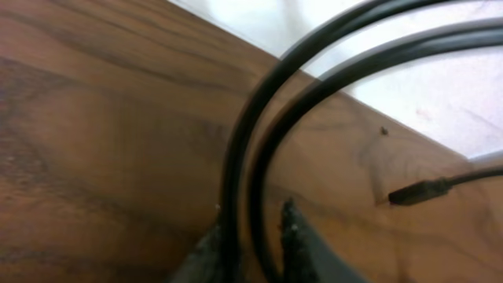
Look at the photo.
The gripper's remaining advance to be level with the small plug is 4.6 inches.
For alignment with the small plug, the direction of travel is right.
